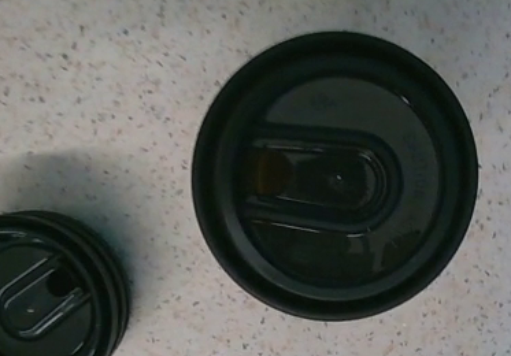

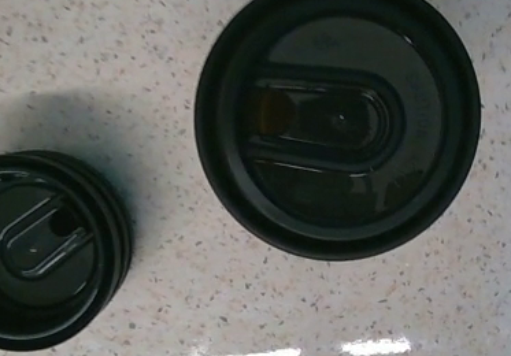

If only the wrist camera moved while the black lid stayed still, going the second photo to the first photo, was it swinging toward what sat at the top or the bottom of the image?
the top
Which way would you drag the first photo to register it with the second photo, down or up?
up
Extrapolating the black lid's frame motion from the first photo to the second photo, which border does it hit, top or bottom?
top
